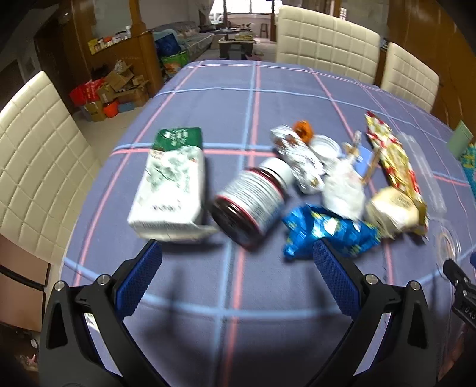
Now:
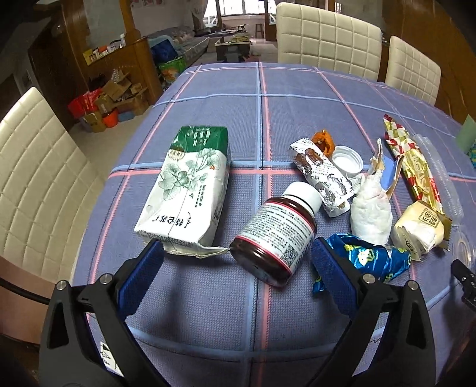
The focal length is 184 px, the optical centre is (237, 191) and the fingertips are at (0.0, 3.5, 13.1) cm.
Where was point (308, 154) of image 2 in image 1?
[287, 138]
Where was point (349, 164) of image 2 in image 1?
[327, 151]
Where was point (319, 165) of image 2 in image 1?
[295, 148]
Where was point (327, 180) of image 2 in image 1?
[302, 160]
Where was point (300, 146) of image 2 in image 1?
[280, 131]
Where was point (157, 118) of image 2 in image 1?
[158, 106]
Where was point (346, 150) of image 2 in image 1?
[325, 139]
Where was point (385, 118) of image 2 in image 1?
[367, 114]
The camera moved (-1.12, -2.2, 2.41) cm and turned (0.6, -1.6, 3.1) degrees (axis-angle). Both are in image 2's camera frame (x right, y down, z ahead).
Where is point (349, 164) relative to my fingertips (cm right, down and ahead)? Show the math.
In image 1: (327, 151)
Lens distortion: too large to triangulate
Depth by eye ≈ 17.0 cm
Right of the camera ≈ 12.1 cm
Down from the camera ≈ -2.9 cm
From the fingertips = (right, down, depth) - fingertips = (12.1, -2.9, 17.0) - (0.0, 3.5, 13.1) = (12.1, -6.4, 3.9) cm
Between the fingers? no
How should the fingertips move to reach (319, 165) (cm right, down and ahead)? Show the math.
In image 1: (295, 148)
Lens distortion: too large to triangulate
Depth by eye ≈ 14.5 cm
Right of the camera ≈ 7.0 cm
Down from the camera ≈ -2.2 cm
From the fingertips = (right, down, depth) - fingertips = (7.0, -2.2, 14.5) - (0.0, 3.5, 13.1) = (7.0, -5.7, 1.4) cm
Between the fingers? no
